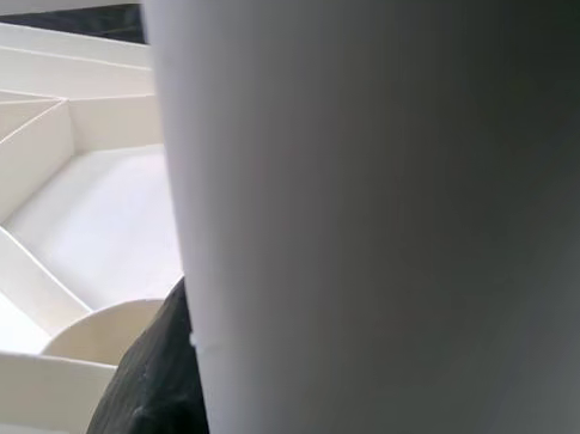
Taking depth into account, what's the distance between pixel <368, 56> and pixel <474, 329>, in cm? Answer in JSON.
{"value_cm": 3.0}
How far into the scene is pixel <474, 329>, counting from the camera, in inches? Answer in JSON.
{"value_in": 2.0}
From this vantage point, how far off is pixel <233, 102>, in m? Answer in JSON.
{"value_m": 0.045}
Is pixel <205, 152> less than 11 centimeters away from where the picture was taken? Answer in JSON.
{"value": true}
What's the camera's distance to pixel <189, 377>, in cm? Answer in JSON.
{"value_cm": 6.2}
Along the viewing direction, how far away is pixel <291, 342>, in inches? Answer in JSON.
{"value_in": 2.1}
